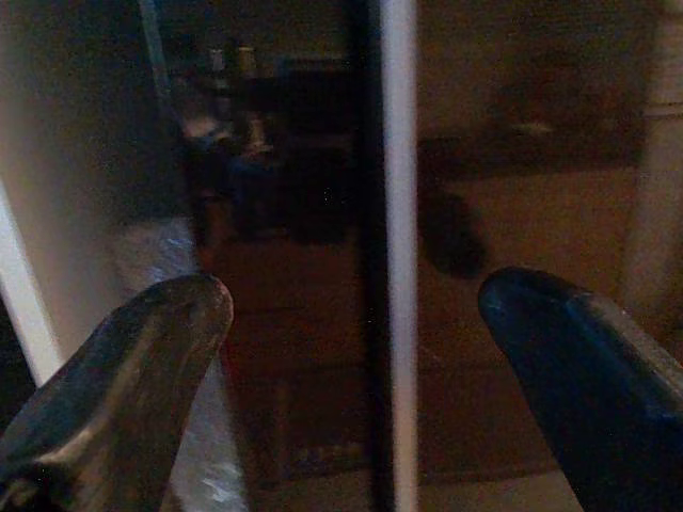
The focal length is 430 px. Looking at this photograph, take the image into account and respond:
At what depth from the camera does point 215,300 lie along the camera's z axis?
9.2 cm

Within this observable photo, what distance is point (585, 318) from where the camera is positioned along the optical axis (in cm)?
6.9

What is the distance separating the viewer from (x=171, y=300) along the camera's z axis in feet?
0.259

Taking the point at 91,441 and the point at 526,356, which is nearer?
the point at 91,441

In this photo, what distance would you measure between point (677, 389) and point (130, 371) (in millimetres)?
75

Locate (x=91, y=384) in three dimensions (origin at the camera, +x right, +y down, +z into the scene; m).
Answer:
(-0.034, 0.018, 0.059)

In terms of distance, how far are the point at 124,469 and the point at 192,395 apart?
2.0cm

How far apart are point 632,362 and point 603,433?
12 millimetres

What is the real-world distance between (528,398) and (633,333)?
1.17 inches

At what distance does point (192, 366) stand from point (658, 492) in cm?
7.6

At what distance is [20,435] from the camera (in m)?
0.054

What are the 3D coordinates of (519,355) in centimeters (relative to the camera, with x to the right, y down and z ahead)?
(3.6, 2.1, 8.6)

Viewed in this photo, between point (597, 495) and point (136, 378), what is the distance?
0.075 m

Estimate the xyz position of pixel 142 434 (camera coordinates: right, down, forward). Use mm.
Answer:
(-29, 27, 63)

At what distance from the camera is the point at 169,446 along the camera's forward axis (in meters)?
0.070

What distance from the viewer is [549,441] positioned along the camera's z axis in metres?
0.080

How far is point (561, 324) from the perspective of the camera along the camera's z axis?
7.2 cm

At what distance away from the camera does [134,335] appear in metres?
0.068

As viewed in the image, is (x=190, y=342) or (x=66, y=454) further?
(x=190, y=342)

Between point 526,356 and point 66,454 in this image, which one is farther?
point 526,356

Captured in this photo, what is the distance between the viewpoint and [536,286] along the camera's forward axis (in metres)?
0.082
